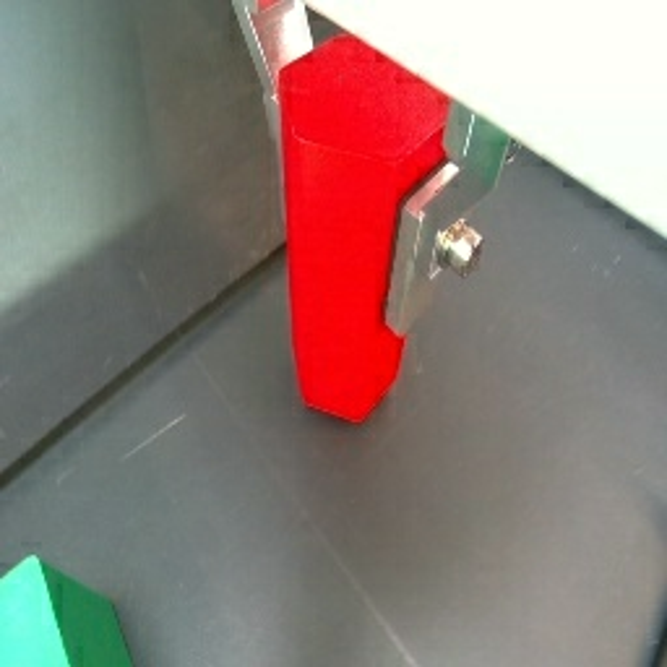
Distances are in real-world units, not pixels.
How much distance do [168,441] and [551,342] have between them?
192mm

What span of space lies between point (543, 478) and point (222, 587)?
13.9 centimetres

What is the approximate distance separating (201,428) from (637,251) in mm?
258

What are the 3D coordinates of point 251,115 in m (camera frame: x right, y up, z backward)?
(-0.038, 0.086, -0.210)

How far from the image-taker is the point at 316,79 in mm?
125

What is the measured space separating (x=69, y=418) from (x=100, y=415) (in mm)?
13

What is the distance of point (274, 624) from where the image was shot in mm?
150

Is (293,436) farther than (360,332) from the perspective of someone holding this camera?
Yes

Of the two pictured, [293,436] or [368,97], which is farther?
[293,436]

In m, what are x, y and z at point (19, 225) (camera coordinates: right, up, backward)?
(-0.122, 0.033, -0.162)

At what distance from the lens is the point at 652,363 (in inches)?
8.10

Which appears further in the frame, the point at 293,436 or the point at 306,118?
the point at 293,436

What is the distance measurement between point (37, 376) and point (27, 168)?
0.06 meters

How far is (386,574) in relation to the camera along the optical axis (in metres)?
0.16

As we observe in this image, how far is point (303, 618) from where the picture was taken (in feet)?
0.49

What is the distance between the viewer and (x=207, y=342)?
0.20 metres

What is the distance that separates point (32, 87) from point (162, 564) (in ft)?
0.50

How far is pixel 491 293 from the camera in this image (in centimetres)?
22.4

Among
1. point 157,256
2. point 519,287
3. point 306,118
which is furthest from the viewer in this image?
point 519,287

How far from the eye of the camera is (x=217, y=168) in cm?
20.2

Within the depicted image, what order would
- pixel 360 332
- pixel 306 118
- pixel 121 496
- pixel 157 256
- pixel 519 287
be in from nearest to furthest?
pixel 306 118, pixel 360 332, pixel 121 496, pixel 157 256, pixel 519 287

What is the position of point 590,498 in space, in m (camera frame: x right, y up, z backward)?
(0.114, -0.052, -0.173)

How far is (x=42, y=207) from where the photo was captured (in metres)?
0.17
